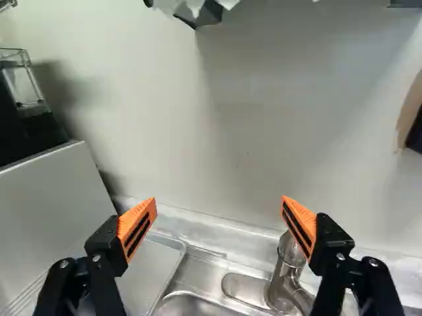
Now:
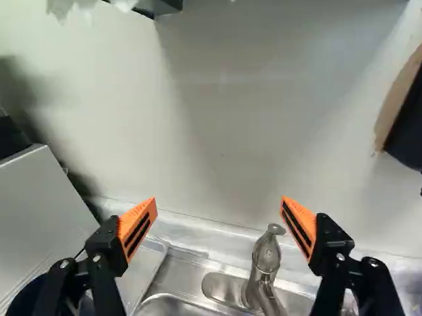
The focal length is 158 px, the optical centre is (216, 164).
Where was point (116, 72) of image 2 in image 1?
[154, 77]
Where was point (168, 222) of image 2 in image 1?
[189, 221]
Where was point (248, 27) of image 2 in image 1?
[279, 36]
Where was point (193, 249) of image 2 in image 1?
[211, 248]
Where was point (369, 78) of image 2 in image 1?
[389, 80]
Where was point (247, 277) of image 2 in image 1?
[265, 278]
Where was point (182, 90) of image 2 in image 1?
[214, 92]
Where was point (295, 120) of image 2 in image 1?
[319, 118]
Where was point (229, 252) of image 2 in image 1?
[248, 253]
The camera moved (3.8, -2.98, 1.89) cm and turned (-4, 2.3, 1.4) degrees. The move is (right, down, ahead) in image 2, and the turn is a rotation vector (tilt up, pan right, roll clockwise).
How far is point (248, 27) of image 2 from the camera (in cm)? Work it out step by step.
Same point in image 1: (279, 36)
Lens distortion: small
With the camera's turn undone = (279, 36) rotated by (4, -2.3, -1.4) degrees = (272, 17)
Disparity in x = 272 - 248 = 24 px
Pixels from centre = 272 - 216 = 56 px
Depth = (focal length * move right - pixels from centre * move ahead) / disparity = (158 * 3.8 - 56 * 1.89) / 24 = (600.4 - 105.84) / 24 = 494.56 / 24 = 20.6 cm
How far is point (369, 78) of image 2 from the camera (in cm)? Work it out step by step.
Same point in image 1: (389, 80)
Lens distortion: too large to triangulate
Estimated depth: about 19.6 cm
